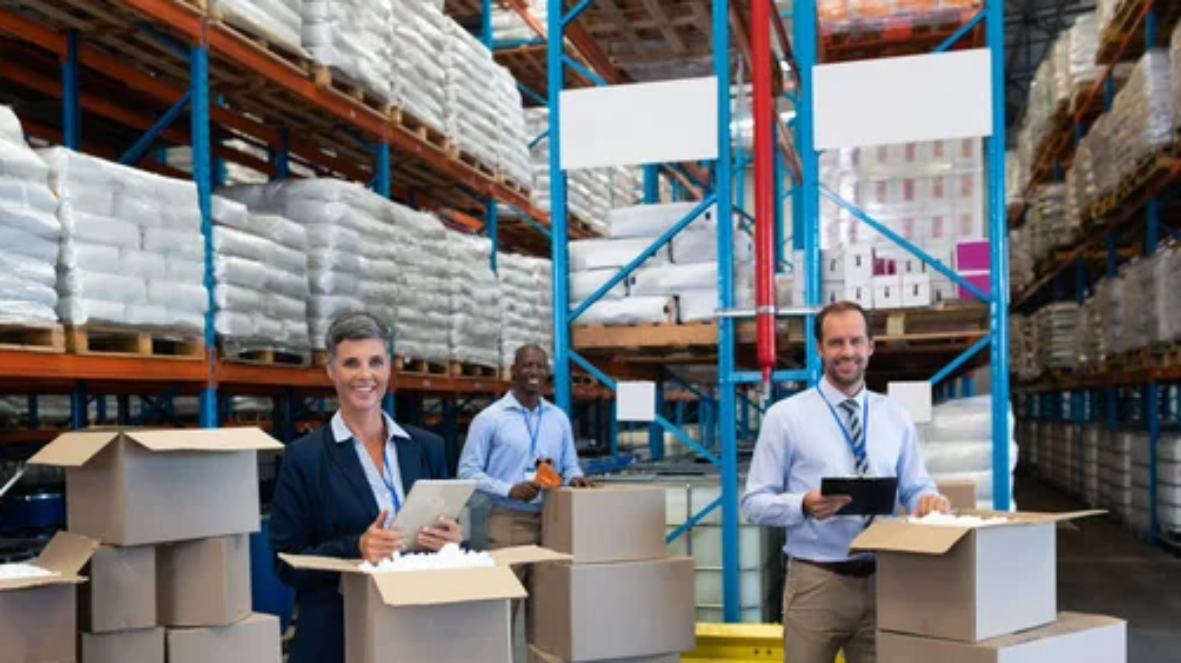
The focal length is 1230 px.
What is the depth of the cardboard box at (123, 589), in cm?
471.9
